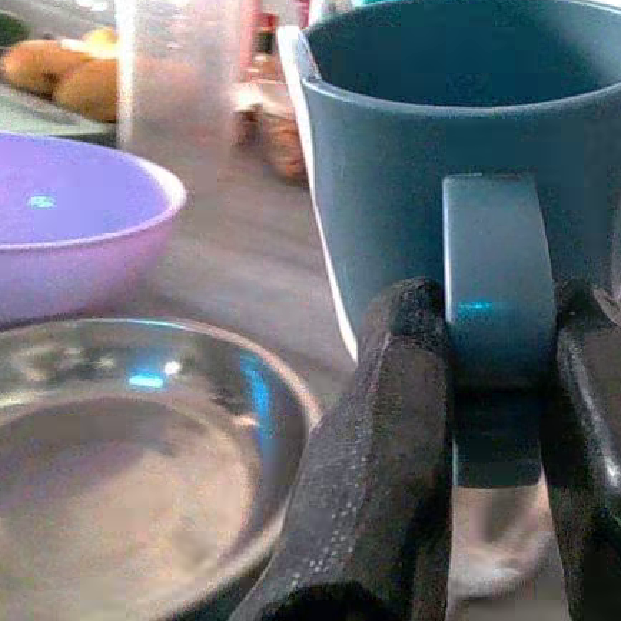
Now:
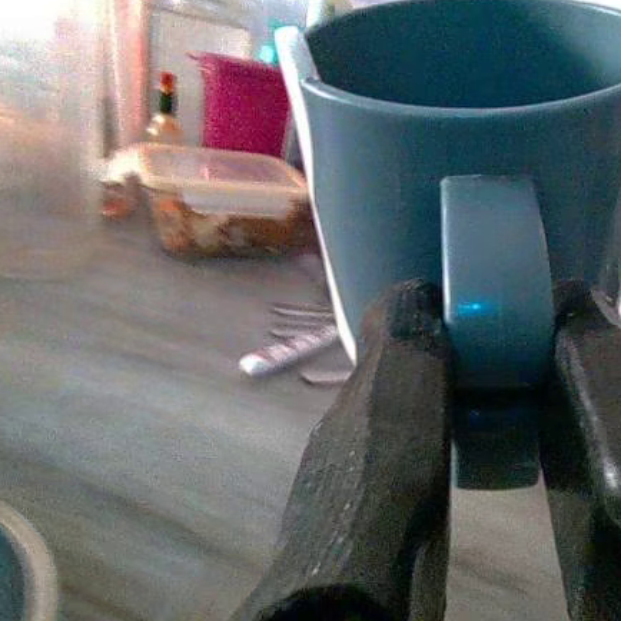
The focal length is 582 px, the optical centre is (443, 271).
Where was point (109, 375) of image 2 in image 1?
[270, 273]
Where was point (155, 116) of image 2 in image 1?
[256, 56]
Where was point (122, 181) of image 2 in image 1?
[251, 110]
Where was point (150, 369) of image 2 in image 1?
[302, 271]
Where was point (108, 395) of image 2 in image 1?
[275, 288]
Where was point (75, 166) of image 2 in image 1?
[220, 93]
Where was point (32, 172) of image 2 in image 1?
[184, 96]
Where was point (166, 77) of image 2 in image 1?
[268, 18]
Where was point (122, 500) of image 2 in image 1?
[316, 362]
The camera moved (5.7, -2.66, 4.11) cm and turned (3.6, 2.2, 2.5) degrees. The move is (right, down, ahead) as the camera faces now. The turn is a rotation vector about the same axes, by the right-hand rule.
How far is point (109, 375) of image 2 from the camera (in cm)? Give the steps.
In image 1: (270, 273)
Lens distortion: small
Without the rotation = (270, 273) rotated by (-3.6, -2.2, -2.5) degrees = (246, 318)
Parallax in x = 246 - 109 = 137 px
Pixels from centre = 246 - 443 = -197 px
Depth = (focal length × move right - pixels from centre × move ahead) / parallax = (582 × 5.7 - (-197) × 4.11) / 137 = (3317.4 - (-809.67)) / 137 = 4127.07 / 137 = 30.1 cm
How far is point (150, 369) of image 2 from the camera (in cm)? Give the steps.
In image 1: (302, 271)
Lens distortion: small
Without the rotation = (302, 271) rotated by (-3.6, -2.2, -2.5) degrees = (279, 315)
Parallax in x = 279 - 150 = 129 px
Pixels from centre = 279 - 443 = -164 px
Depth = (focal length × move right - pixels from centre × move ahead) / parallax = (582 × 5.7 - (-164) × 4.11) / 129 = (3317.4 - (-674.04)) / 129 = 3991.44 / 129 = 30.9 cm
